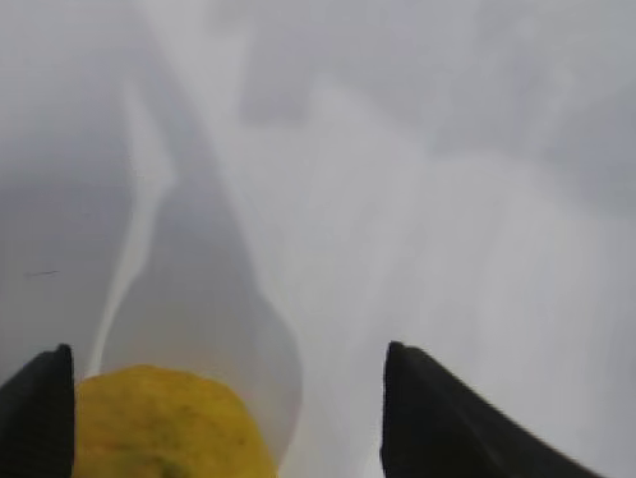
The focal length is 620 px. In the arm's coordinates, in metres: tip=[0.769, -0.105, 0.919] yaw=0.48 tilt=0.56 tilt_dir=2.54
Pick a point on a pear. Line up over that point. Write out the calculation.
Pear: pixel (175, 468)
Spot straight below the gripper: (305, 344)
Gap right in the image ≈ -0.028 m
Gap up in the image ≈ -0.030 m
Image right, in the arm's axes = (cos(yaw), sin(yaw)) = (cos(0.48), sin(0.48)) = (0.887, 0.462)
Image up, in the arm's axes = (-sin(yaw), cos(yaw)) = (-0.462, 0.887)
Move = gap right × image right + gap up × image up = -0.028 × (0.887, 0.462) + (-0.030) × (-0.462, 0.887) = (-0.011, -0.040) m
New position = tip + move = (0.769, -0.105) + (-0.011, -0.040) = (0.758, -0.145) m
Distance to move = √((-0.011)² + (-0.040)²) = 0.041 m
Lined up already (within 0.02 m)? 0.041 ≥ 0.02, so no
